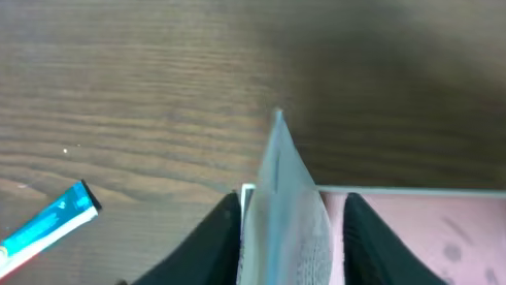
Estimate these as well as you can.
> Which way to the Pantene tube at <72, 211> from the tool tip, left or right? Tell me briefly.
Left, no doubt.
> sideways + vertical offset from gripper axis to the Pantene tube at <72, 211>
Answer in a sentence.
The gripper should go 17.4cm to the left and 11.8cm down.
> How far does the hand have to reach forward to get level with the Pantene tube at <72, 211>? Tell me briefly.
12.7cm ahead.
